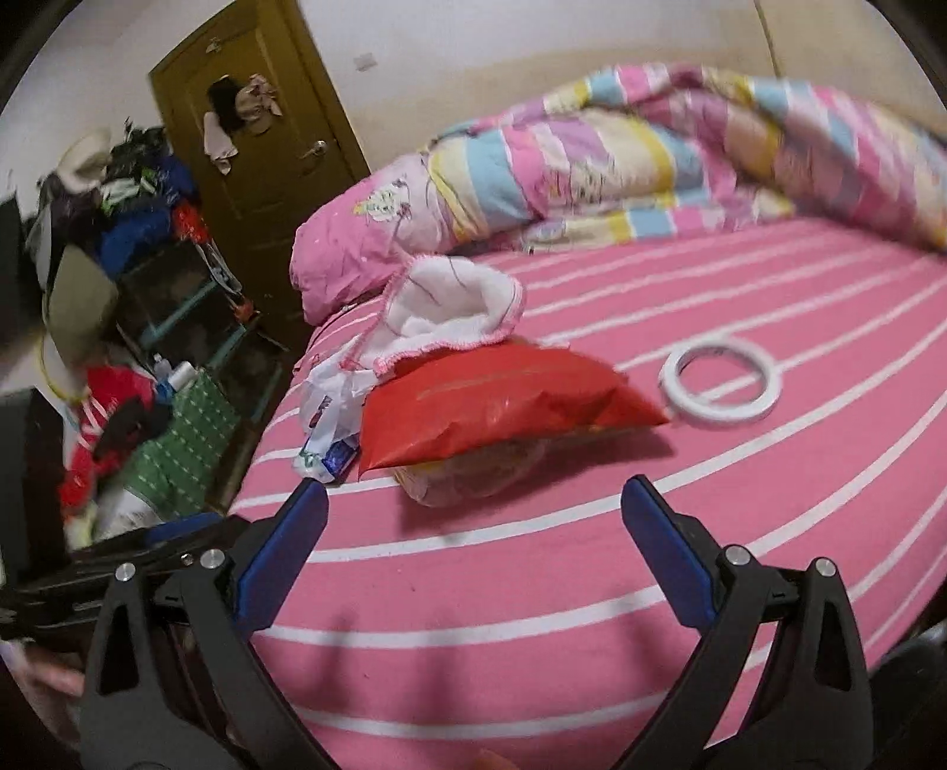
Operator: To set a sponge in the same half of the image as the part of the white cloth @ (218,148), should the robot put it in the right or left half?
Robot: left
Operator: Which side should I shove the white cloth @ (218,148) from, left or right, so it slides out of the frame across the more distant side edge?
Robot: left
